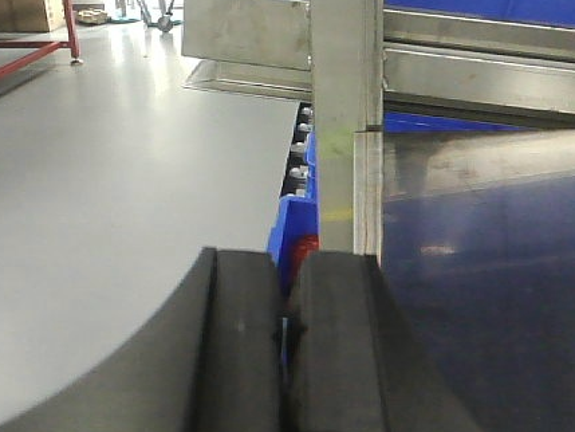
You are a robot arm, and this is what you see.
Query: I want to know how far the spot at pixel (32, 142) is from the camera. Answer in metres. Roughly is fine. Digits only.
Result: 2.35
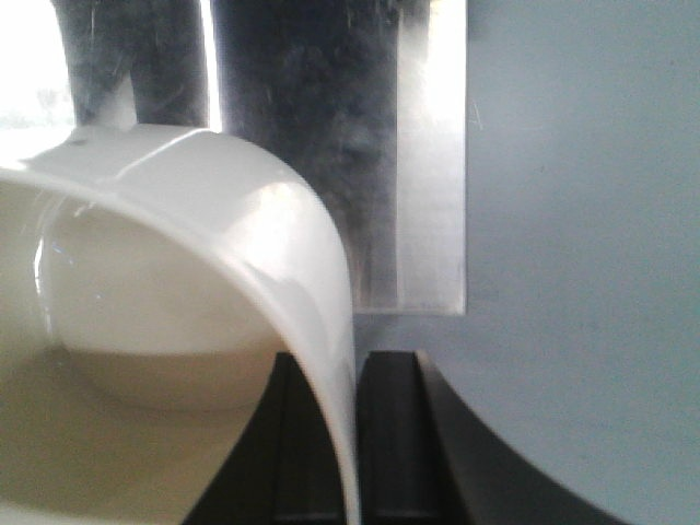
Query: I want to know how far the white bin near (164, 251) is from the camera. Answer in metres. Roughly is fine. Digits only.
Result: 0.16
